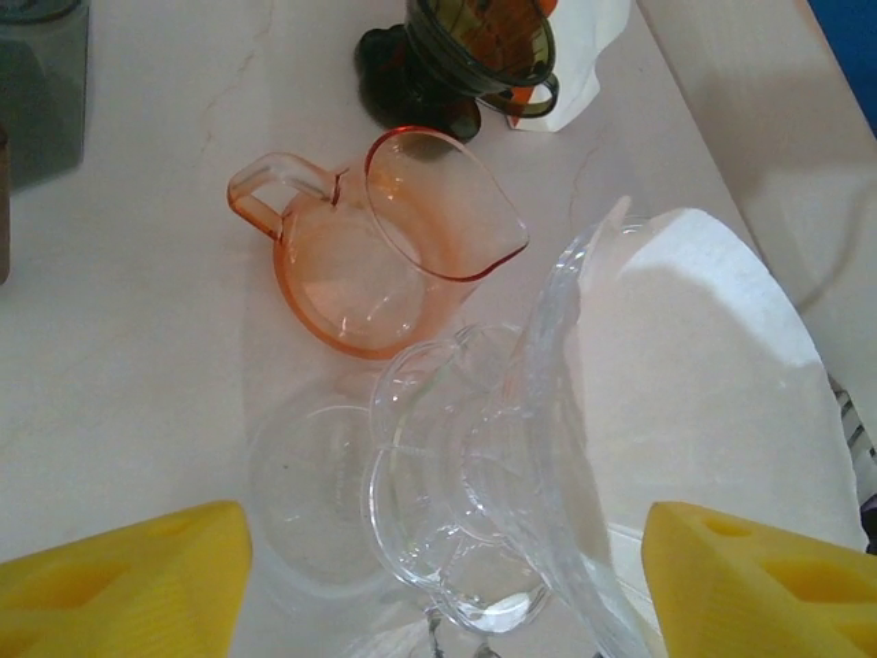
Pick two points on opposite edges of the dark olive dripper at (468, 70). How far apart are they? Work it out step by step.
Physical size: about 11.9 cm
Edges: (359, 70), (551, 70)
Apparent size = 551 - 359 = 192 px
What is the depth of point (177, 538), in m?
0.076
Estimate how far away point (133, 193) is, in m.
0.247
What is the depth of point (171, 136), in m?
0.265
